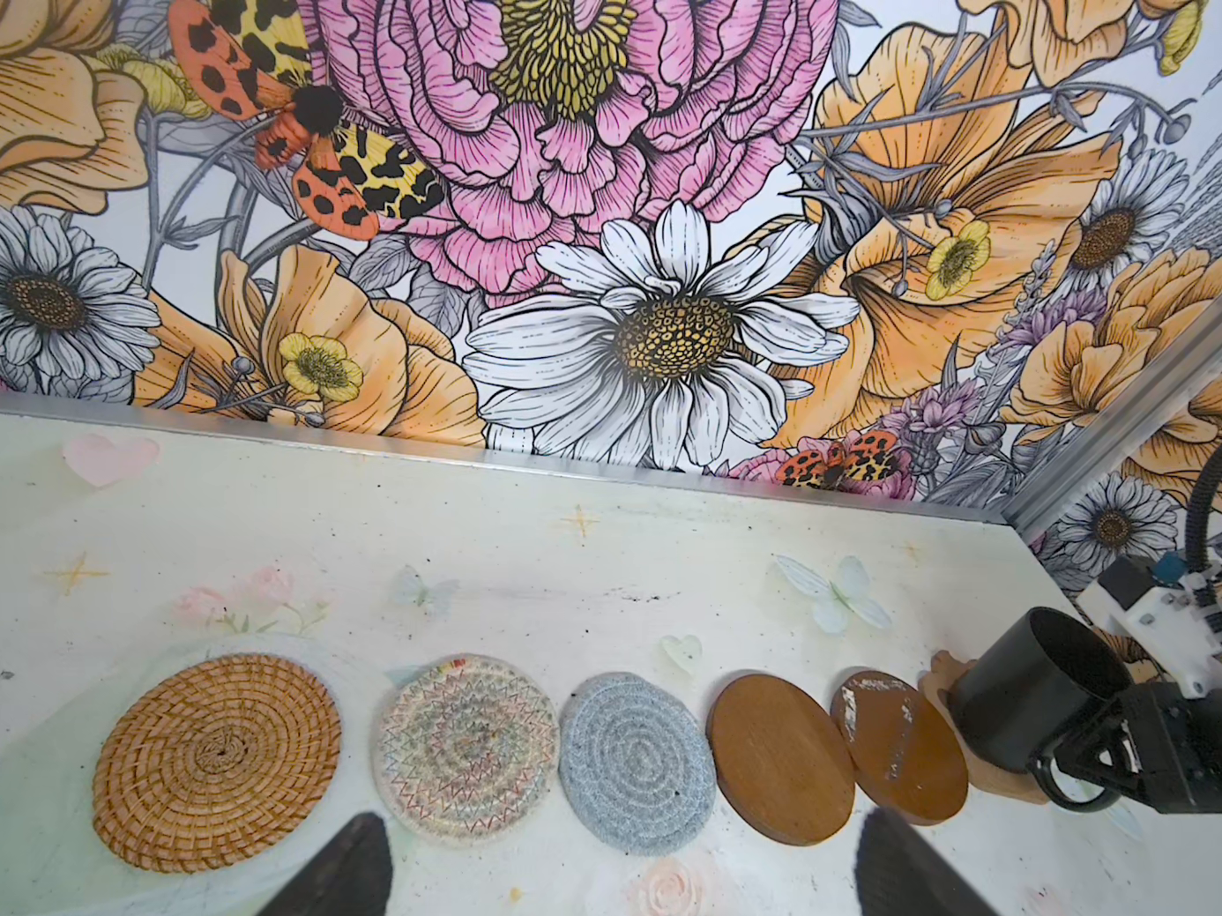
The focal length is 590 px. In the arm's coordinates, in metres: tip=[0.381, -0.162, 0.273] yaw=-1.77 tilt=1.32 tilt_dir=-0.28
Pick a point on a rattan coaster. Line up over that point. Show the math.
Rattan coaster: at (217, 762)
Going straight down, the gripper lands: below the picture
Error right in the picture ≈ -0.136 m
Error up in the picture ≈ 0.112 m
Picture right, in the arm's axes = (cos(yaw), sin(yaw)) = (cos(-1.77), sin(-1.77)) = (-0.198, -0.980)
Picture up, in the arm's axes = (-sin(yaw), cos(yaw)) = (0.980, -0.198)
Move = error right * picture right + error up * picture up = -0.136 * (-0.198, -0.980) + 0.112 * (0.980, -0.198) = (0.137, 0.111) m
Goal = tip + move = (0.381, -0.162) + (0.137, 0.111) = (0.518, -0.051) m
Distance to move = sqrt(0.137^2 + 0.111^2) = 0.176 m
Lined up before moving (within 0.02 m)? 0.176 >= 0.02, so no
